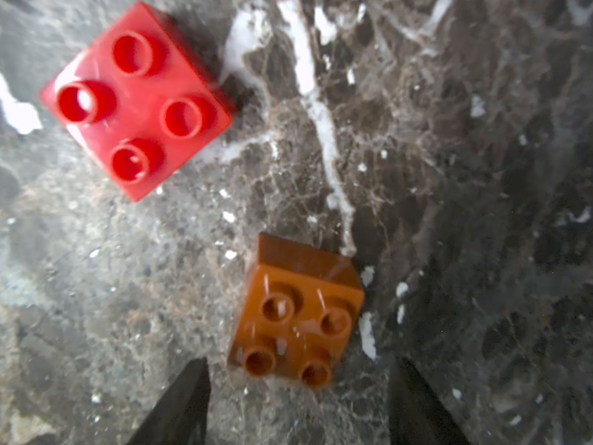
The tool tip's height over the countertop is 29 mm.
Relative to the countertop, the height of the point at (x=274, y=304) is 21 mm.
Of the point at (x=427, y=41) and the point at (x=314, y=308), the point at (x=427, y=41) is lower.
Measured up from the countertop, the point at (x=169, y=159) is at 18 mm.
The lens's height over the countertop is 106 mm.
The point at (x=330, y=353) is 22 mm above the countertop.
